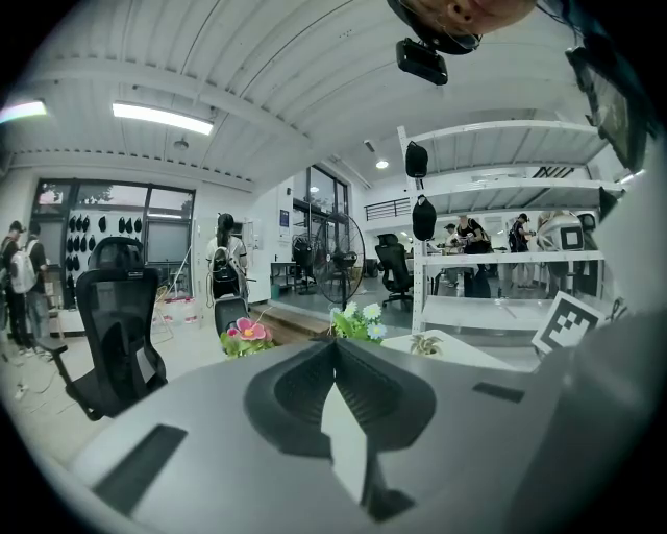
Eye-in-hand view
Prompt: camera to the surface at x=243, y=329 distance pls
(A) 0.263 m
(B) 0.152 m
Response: A

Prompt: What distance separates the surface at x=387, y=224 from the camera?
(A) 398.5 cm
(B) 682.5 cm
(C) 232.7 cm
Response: B

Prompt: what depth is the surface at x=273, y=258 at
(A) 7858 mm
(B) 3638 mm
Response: B

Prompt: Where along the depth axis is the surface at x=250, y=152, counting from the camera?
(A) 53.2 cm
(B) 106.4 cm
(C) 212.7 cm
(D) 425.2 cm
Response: C

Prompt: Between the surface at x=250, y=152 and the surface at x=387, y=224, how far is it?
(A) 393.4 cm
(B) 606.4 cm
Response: B

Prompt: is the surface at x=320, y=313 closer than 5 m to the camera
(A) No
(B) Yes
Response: B

